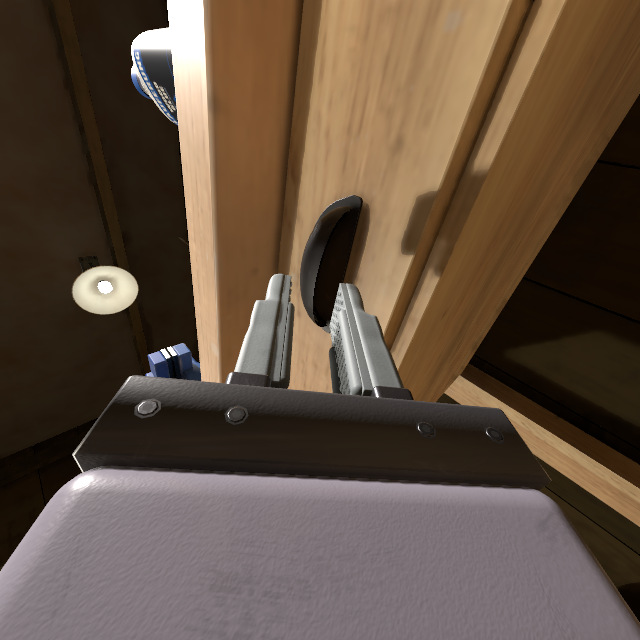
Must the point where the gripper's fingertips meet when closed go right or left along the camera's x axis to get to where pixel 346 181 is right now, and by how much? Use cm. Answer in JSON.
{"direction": "right", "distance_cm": 2.1}

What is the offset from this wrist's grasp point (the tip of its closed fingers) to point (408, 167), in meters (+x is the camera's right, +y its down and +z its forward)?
(0.051, -0.069, -0.009)

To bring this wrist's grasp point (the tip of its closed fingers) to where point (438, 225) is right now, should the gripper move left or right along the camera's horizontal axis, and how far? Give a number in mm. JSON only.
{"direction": "right", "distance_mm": 72}

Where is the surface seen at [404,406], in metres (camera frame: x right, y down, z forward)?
(0.021, 0.022, 0.069)

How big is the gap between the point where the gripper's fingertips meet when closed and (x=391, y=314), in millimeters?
57

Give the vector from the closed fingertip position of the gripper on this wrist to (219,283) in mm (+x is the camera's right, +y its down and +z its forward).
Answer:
(-76, -19, 68)

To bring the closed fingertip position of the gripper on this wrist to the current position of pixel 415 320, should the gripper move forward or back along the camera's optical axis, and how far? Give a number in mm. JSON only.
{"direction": "forward", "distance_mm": 30}

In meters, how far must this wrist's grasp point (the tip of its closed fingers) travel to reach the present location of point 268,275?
0.113

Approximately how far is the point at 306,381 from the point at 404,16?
25.1 centimetres

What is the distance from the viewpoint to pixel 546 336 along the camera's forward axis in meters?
0.593

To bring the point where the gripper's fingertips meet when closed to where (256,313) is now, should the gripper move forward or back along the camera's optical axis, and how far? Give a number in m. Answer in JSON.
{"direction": "back", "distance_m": 0.045}

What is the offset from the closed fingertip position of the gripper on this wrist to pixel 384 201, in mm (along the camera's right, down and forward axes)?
(42, -58, 6)

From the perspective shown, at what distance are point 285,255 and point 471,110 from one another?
15.5 cm

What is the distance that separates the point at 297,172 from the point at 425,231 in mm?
107

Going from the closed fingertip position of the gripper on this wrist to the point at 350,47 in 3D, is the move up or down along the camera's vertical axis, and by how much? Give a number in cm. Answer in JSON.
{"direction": "up", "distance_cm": 13.5}

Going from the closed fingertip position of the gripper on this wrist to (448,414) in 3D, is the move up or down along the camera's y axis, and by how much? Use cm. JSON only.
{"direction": "down", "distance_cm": 3.4}

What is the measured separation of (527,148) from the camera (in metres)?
0.154

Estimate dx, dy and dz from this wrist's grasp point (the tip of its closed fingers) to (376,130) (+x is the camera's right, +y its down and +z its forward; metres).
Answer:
(0.035, -0.093, -0.003)

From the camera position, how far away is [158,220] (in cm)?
163.0

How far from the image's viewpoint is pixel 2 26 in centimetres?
97.7
